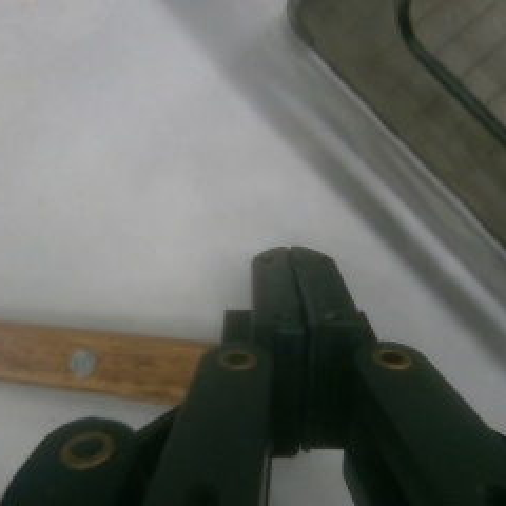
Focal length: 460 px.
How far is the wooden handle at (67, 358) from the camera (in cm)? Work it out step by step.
Physical size ≈ 1.4 cm
Edges: (64, 390), (71, 329)
Apparent size = √((71 − 64)² + (390 − 329)²) = 61 px
Depth = focal length × physical size / apparent size = 460 × 1.4 / 61 = 10.6 cm
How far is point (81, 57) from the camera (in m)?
0.130
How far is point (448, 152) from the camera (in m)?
0.116
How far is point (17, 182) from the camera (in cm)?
12.3
